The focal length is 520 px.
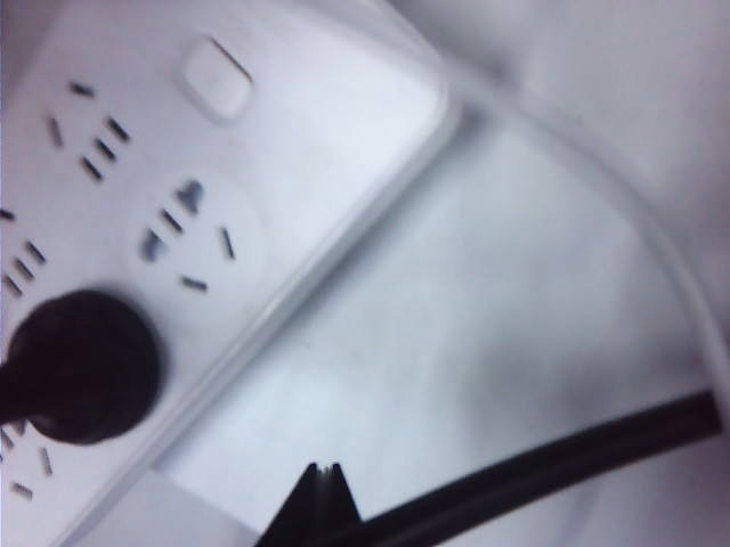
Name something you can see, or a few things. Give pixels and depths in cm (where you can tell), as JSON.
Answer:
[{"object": "socket", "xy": [264, 149], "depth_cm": 12.4}, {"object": "thick black cable", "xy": [548, 467]}]

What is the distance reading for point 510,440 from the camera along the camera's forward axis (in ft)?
0.461

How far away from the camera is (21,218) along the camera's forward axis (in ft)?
0.476

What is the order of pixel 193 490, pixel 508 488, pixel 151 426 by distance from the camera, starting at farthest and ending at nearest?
pixel 193 490
pixel 151 426
pixel 508 488

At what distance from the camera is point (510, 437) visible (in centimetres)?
14.0

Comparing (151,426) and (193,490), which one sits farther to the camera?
(193,490)

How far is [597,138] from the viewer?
127mm

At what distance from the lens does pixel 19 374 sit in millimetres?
120

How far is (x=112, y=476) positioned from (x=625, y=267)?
5.87 inches

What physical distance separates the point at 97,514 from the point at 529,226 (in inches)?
5.98

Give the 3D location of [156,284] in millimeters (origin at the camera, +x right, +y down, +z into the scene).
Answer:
(-56, 3, 136)

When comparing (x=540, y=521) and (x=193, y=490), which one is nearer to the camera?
(x=540, y=521)

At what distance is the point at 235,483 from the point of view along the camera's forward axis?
166mm

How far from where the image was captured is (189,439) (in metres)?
0.169

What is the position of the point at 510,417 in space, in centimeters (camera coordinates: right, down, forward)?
(3.7, 3.9, 14.0)

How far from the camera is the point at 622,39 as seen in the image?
12.3 cm

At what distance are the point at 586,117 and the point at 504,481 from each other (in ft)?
0.289

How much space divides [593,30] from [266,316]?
0.347ft
